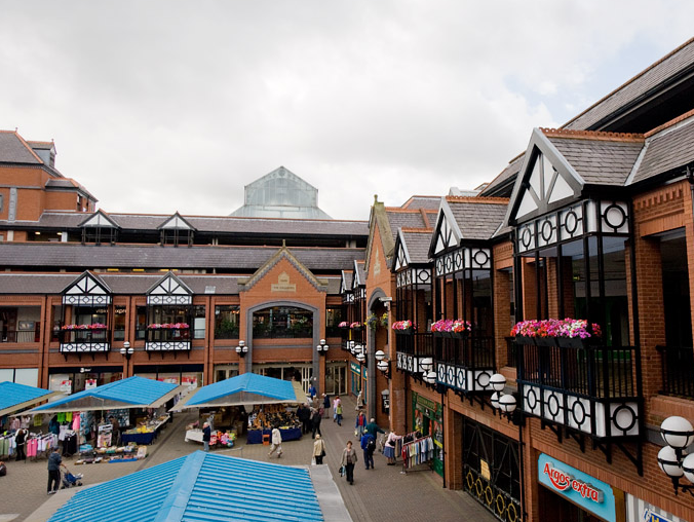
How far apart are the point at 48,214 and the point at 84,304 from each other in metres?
12.6

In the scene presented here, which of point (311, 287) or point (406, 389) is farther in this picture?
point (311, 287)

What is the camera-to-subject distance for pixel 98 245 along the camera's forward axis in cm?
3569

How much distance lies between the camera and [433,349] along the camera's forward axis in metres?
16.0

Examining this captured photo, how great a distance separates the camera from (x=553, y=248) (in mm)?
9797

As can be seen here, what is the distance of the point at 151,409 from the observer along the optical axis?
26444 millimetres

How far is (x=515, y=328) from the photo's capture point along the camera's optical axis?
10062 millimetres

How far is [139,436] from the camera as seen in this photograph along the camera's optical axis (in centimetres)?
2208

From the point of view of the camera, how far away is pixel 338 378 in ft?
114

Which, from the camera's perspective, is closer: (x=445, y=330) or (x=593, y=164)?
(x=593, y=164)

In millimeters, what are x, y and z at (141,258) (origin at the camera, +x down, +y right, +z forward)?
(-178, -15268, 35418)

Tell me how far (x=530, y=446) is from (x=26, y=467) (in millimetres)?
19476

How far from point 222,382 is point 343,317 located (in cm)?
1311

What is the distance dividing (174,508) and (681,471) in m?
6.81

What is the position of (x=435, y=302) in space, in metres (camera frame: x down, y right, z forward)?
(1.43, 3.05, 16.30)

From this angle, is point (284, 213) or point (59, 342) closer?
point (59, 342)

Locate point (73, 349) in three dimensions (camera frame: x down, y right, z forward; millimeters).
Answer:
(5703, -17533, 30550)

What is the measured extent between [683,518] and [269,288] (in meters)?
28.7

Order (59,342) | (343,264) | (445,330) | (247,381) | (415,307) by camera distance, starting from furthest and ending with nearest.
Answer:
(343,264) > (59,342) > (247,381) > (415,307) > (445,330)

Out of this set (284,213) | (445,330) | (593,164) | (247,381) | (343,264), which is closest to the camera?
(593,164)

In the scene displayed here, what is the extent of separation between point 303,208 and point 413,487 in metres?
41.4

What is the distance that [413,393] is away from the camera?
20.0 meters

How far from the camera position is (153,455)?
2034 cm
